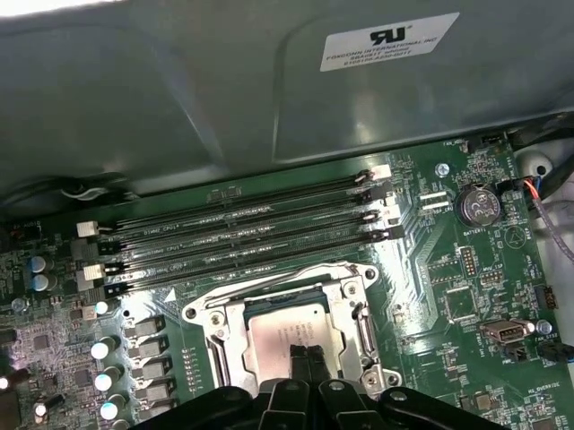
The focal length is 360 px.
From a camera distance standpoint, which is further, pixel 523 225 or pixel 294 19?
pixel 523 225

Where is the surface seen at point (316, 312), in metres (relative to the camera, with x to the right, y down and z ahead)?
(0.014, 0.046, 0.176)

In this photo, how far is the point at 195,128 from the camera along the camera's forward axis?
11.8 cm

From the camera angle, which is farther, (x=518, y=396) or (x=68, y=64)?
(x=518, y=396)

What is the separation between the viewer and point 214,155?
0.15m

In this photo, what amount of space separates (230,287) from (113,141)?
93mm

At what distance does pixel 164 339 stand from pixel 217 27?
15.5 cm

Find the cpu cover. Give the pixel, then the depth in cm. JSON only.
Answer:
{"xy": [231, 333], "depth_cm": 17.4}

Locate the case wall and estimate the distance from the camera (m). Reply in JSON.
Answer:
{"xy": [179, 89], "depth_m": 0.088}

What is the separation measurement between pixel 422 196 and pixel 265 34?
0.479ft

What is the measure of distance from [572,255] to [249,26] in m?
0.19

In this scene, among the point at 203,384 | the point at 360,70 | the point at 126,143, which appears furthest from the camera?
the point at 203,384

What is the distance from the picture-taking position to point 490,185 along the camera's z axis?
0.640 ft

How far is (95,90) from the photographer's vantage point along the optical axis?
83 millimetres

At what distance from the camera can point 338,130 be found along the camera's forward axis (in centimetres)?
14.9

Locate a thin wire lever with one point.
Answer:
[256,287]

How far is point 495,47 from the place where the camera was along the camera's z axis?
0.10 m

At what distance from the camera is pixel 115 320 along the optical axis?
177 mm

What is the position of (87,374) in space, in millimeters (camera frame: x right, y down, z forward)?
(-99, 77, 174)

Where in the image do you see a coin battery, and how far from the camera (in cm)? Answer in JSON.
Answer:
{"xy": [475, 204], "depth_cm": 18.7}

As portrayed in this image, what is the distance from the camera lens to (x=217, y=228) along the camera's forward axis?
183 mm
